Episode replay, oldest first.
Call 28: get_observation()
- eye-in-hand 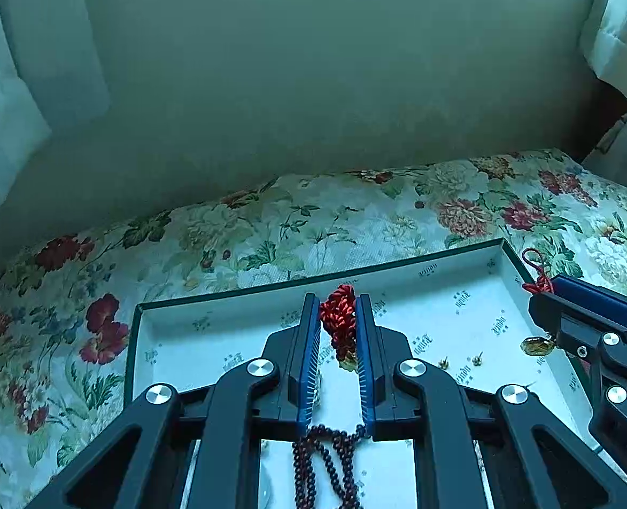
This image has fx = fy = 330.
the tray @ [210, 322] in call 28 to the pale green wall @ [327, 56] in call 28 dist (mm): 336
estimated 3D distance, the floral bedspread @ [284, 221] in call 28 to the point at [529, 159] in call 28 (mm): 411
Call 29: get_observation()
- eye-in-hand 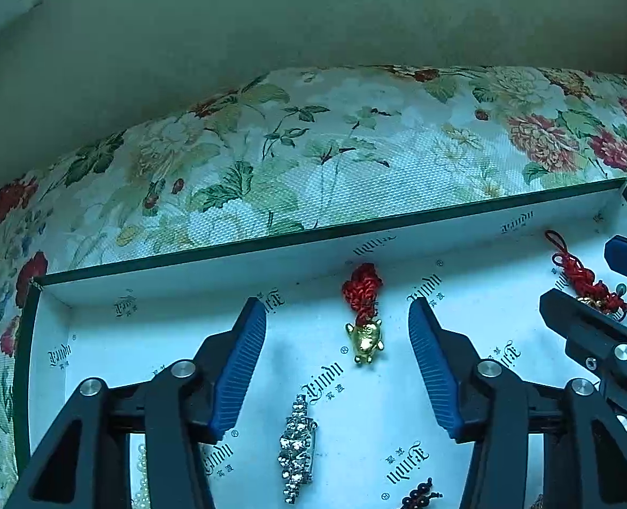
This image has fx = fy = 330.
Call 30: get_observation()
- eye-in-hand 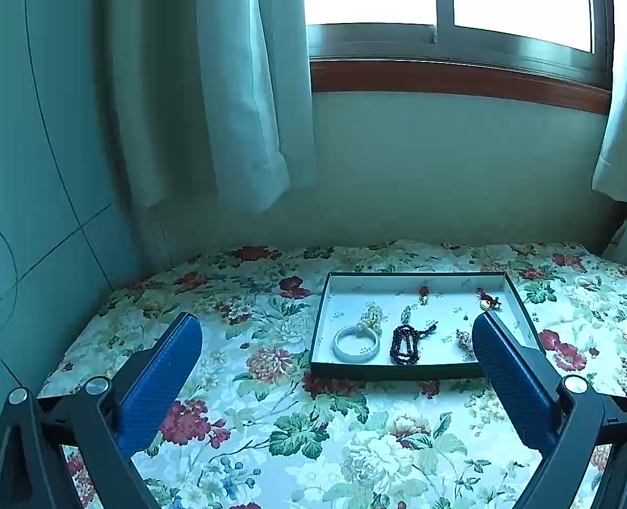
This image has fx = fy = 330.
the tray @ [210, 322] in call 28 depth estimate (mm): 271
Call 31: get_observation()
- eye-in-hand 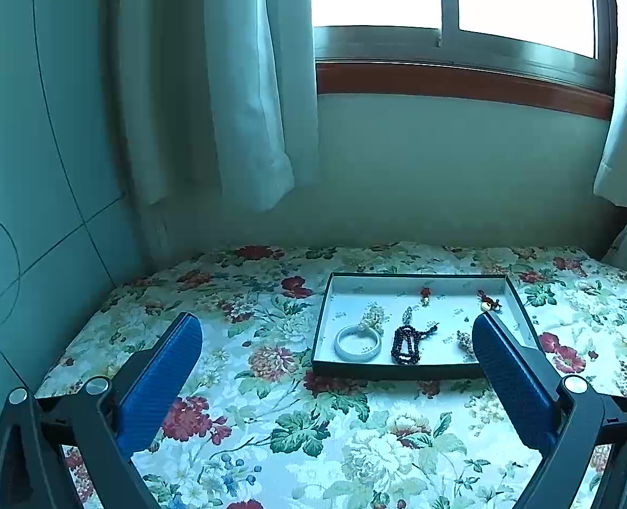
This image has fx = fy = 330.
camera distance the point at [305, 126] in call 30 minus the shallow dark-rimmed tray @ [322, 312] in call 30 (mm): 102
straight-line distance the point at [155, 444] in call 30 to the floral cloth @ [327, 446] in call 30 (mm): 219
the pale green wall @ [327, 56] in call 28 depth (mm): 359
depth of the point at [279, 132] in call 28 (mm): 423
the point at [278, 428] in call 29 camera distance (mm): 121
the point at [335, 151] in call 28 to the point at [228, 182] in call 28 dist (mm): 162
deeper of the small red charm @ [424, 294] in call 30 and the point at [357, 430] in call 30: small red charm @ [424, 294] in call 30
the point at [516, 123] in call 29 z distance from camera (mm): 213
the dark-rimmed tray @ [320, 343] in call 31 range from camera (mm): 486
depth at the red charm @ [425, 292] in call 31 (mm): 565
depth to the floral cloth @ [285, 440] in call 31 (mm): 350
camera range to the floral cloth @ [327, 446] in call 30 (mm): 340
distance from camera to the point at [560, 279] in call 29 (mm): 132
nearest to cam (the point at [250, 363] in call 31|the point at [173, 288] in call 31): point at [250, 363] in call 31
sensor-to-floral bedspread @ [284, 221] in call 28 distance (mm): 354
